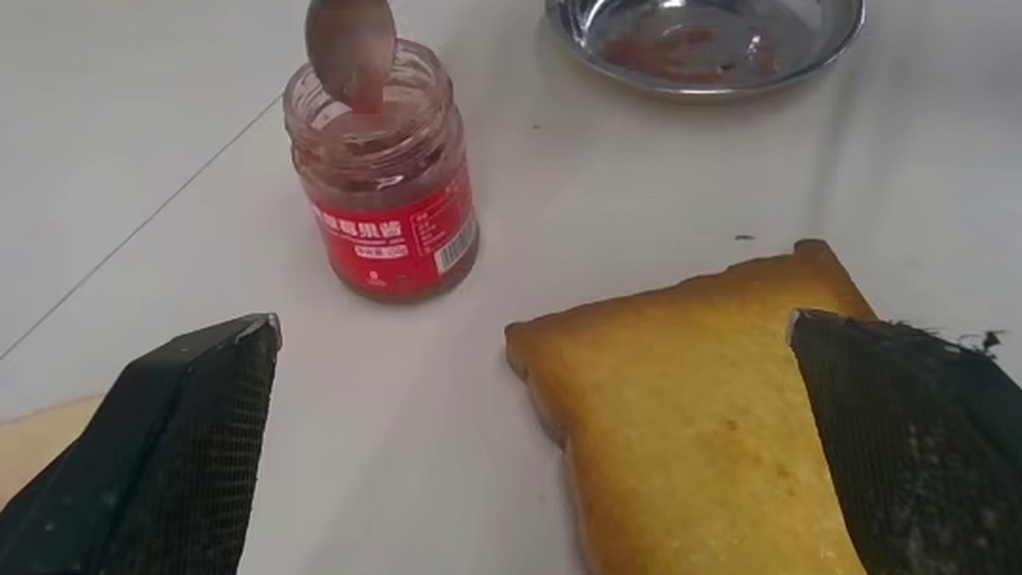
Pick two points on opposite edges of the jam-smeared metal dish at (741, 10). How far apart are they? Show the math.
Actual span ~ 13.7 cm
Endpoints: (547, 10), (863, 10)
Span in pixels = 863 - 547 = 316 px
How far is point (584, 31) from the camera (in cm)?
35.8
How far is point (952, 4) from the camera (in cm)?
35.8
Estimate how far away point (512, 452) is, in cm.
23.3
